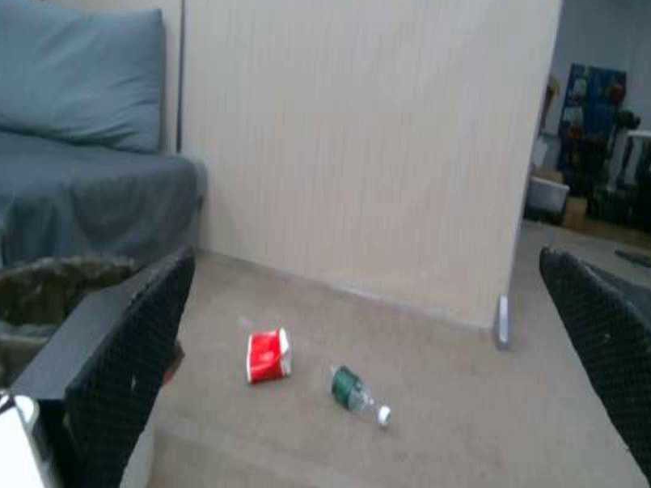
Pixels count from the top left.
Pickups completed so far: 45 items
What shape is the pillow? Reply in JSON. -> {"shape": "rectangular"}
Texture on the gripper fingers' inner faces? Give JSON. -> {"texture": "fine bumpy grid"}
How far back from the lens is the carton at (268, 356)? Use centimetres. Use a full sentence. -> From the viewpoint of this photo, the carton at (268, 356) is 95.9 cm away.
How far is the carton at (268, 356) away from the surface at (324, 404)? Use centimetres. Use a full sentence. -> Measured point to point, the carton at (268, 356) and the surface at (324, 404) are 16.0 cm apart.
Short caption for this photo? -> Litter on a floor beside a partition
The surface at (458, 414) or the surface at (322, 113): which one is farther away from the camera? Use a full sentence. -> Of the surface at (458, 414) and the surface at (322, 113), the one farther from the camera is the surface at (322, 113).
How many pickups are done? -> 45 items
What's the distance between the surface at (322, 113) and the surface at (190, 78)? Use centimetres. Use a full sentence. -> Taking depth into account, the surface at (322, 113) and the surface at (190, 78) are 54.5 cm apart.
